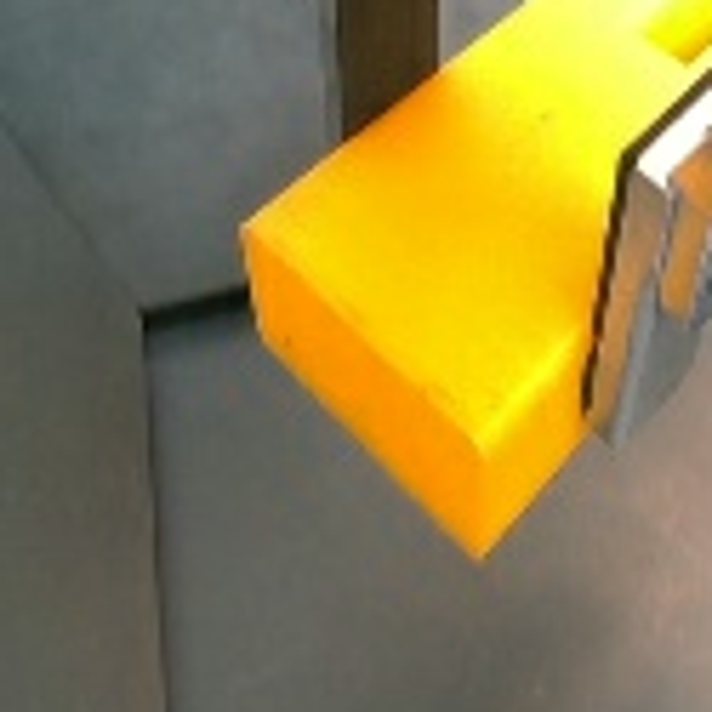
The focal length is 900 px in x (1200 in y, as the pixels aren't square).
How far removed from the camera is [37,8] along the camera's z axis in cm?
30.7

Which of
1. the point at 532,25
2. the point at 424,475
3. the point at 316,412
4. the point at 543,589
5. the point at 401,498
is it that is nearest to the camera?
the point at 424,475

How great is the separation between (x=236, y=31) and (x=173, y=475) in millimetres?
115

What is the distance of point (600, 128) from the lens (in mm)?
159

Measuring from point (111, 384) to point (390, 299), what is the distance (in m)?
0.166

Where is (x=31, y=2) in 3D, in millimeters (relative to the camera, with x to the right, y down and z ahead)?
(-105, -86, 306)

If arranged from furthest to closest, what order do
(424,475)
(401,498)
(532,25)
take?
(401,498)
(532,25)
(424,475)

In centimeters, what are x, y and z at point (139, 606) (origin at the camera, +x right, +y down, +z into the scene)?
(-5.9, 5.2, 24.9)

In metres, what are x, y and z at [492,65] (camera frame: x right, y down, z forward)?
(0.026, -0.042, 0.172)

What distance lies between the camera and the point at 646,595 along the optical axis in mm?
253

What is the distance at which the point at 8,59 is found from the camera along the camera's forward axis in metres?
0.307

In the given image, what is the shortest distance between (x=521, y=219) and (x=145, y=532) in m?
0.157

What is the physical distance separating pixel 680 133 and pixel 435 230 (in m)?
0.046

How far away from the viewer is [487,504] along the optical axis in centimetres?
12.7

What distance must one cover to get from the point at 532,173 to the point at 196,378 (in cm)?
17.8

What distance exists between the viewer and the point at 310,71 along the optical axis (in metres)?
0.315

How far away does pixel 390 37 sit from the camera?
15.9cm

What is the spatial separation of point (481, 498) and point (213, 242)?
20.4 cm

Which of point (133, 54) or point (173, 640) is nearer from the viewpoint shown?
point (173, 640)

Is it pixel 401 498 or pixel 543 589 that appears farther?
pixel 401 498

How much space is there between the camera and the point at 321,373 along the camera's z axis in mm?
150

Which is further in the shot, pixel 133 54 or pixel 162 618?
pixel 133 54

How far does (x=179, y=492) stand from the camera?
284 mm
